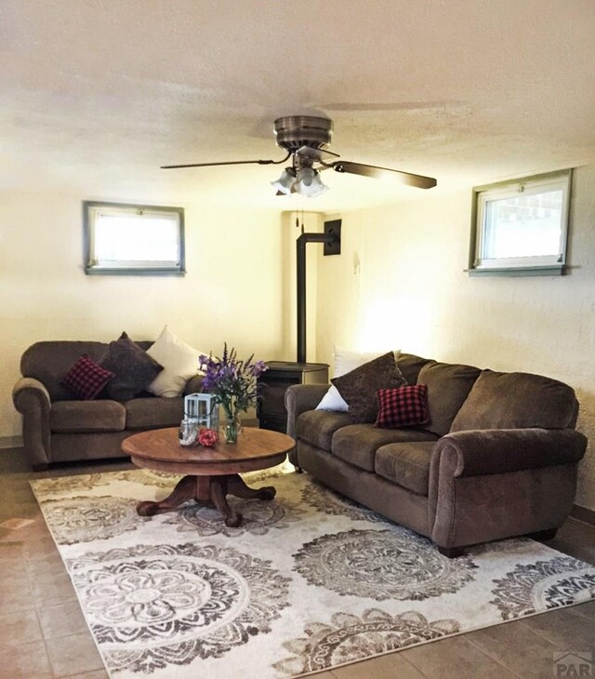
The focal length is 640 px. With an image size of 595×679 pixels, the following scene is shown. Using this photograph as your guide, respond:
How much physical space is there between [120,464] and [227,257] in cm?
237

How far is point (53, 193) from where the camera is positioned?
5594 mm

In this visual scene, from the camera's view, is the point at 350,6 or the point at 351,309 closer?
the point at 350,6

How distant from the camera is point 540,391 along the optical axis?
3.70 meters

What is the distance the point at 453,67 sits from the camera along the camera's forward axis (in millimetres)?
2342

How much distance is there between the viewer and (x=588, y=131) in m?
3.21

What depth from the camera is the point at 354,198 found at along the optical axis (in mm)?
5566

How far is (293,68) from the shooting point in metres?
2.37

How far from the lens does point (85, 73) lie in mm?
2441

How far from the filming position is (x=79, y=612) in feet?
8.96

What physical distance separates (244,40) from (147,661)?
7.28 feet

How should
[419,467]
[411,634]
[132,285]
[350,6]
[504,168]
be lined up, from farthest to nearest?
[132,285], [504,168], [419,467], [411,634], [350,6]

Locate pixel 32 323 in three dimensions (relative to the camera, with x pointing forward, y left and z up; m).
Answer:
(5.65, 2.34, 0.14)

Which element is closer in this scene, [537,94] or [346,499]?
[537,94]

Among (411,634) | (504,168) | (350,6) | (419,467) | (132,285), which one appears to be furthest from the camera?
(132,285)

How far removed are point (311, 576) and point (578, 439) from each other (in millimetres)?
1694

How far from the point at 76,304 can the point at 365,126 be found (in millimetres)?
3599

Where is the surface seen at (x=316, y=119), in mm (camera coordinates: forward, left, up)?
(2996, -89, 1028)

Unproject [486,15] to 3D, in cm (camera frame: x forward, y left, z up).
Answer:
(192, -57, 97)

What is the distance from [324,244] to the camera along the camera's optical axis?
673 centimetres

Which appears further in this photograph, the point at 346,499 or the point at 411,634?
the point at 346,499

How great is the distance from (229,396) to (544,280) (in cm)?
223

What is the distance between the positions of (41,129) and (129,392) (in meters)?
2.61
